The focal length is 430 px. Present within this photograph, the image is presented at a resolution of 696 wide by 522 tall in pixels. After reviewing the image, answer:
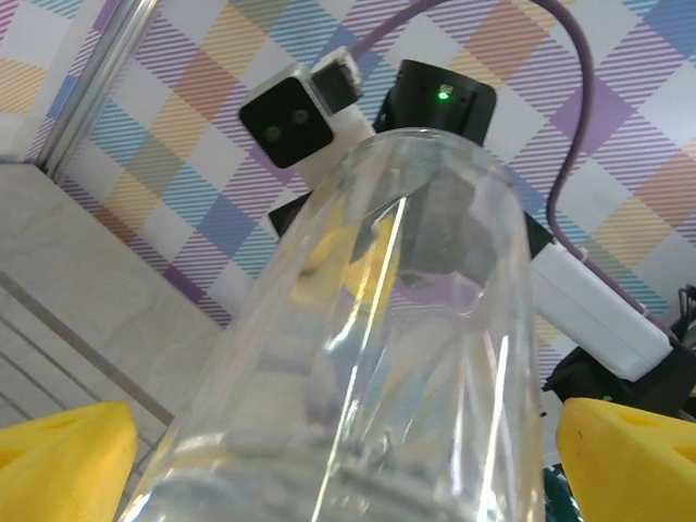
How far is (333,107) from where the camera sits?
223 millimetres

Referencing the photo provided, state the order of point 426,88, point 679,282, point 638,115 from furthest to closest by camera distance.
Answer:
point 679,282 > point 638,115 > point 426,88

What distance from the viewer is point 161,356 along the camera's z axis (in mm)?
602

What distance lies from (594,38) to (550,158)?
0.18 m

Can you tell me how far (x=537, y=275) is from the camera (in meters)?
0.34

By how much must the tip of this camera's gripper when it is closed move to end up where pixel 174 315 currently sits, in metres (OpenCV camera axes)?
(-0.272, 0.051, 0.597)

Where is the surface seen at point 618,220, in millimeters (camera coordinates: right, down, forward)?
(445, -68, 682)

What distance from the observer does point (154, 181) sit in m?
0.80

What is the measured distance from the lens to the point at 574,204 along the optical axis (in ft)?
2.25

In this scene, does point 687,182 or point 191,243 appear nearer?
point 687,182

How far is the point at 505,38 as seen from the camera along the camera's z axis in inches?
25.51

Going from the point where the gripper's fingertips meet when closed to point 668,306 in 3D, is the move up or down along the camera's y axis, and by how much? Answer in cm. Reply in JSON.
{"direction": "down", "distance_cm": 3.7}

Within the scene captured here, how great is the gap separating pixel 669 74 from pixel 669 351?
478mm

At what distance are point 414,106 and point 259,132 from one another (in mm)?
113

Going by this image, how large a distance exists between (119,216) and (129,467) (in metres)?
0.84

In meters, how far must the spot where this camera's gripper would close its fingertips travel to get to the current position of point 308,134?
0.17

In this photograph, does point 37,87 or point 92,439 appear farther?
point 37,87

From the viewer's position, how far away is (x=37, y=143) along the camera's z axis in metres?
0.77

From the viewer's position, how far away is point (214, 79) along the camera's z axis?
0.74 meters

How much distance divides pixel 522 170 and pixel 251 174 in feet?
1.51

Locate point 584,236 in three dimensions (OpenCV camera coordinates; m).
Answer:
(0.398, -0.043, 0.695)

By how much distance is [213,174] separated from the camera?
77.9 centimetres

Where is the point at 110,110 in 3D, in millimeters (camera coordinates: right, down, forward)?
(-428, -282, 783)

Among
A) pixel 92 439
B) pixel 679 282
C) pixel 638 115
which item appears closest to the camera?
pixel 92 439

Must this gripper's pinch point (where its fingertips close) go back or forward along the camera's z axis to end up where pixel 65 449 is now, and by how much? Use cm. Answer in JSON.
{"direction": "back", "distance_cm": 2.2}

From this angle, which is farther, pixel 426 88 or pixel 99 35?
pixel 99 35

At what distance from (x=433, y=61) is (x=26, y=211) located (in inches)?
26.44
